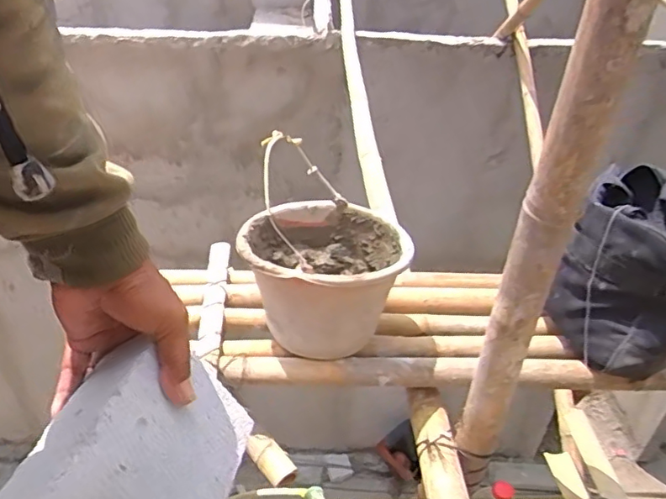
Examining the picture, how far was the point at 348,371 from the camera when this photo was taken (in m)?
0.97

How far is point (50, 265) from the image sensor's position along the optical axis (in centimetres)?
39.8

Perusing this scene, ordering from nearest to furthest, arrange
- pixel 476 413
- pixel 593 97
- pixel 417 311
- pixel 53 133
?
1. pixel 53 133
2. pixel 593 97
3. pixel 476 413
4. pixel 417 311

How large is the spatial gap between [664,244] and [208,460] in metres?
0.80

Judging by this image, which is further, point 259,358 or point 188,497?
point 259,358

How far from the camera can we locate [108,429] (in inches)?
14.87

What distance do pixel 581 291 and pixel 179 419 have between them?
31.35 inches

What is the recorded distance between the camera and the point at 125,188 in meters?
0.38

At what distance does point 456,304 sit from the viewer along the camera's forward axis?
3.768ft

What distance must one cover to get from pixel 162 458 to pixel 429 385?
0.66 m

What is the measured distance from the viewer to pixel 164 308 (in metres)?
0.43

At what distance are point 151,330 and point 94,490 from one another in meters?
0.12

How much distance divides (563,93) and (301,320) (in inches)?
20.97

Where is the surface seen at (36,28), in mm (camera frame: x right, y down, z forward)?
(-170, -127, 317)

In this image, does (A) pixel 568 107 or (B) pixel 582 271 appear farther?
(B) pixel 582 271

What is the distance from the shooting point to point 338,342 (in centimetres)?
95.0

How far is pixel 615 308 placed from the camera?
0.97m

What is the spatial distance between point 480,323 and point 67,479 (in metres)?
0.88

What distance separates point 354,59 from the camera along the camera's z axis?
2582 mm

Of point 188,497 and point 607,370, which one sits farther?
point 607,370

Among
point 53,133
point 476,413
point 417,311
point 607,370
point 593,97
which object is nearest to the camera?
point 53,133

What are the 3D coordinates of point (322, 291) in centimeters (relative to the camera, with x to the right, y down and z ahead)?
(-1.8, 6.9, 91.7)

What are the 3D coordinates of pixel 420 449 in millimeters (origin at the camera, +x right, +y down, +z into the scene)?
(145, 334, 946)
